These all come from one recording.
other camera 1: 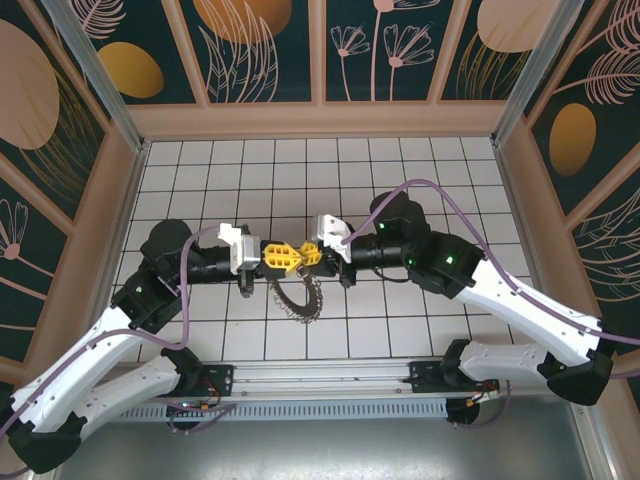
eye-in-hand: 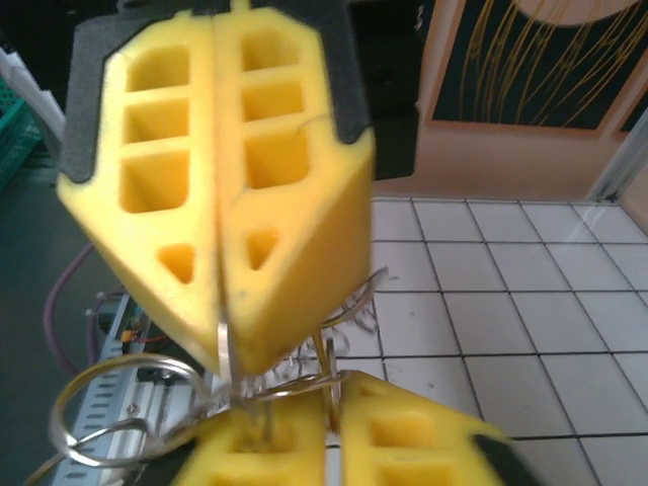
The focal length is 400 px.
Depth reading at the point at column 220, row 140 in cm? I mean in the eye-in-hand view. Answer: 6.4 cm.
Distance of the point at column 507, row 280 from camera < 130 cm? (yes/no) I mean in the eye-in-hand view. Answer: Yes.
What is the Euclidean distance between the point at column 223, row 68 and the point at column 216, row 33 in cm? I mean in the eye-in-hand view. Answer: 0.9 cm.
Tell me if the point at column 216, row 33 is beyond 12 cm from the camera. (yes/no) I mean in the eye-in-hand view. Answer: No.
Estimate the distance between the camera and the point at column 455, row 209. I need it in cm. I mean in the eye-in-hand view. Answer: 69.6 cm.
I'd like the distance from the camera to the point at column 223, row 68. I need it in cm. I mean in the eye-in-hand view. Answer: 7.0 cm.
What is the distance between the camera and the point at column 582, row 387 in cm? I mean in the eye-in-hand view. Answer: 47.4 cm.
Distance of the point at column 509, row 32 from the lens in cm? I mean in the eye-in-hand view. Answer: 59.1 cm.
